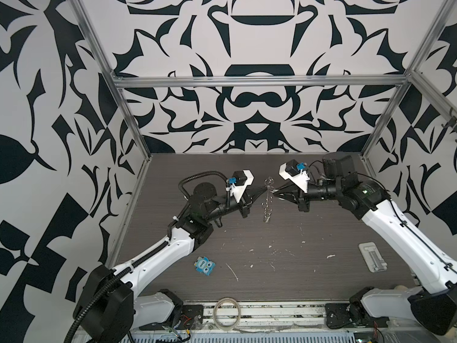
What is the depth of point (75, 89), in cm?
76.0
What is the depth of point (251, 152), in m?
1.267
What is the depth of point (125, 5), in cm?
75.4
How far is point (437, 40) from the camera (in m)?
0.813
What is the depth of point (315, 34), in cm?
83.1
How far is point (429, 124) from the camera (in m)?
0.846
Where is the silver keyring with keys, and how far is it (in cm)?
(279, 223), 97.3 cm
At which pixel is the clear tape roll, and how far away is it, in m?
(218, 324), 0.732 m
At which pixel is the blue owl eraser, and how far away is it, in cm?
(203, 264), 85.0 cm
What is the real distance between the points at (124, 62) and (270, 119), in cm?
65.3
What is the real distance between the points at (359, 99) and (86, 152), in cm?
112.8
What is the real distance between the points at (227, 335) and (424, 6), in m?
1.247
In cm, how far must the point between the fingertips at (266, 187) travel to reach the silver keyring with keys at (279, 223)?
33.0
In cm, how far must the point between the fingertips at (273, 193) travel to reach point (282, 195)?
2.5
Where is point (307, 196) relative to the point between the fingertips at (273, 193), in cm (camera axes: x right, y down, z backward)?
8.1, 0.2, 7.0
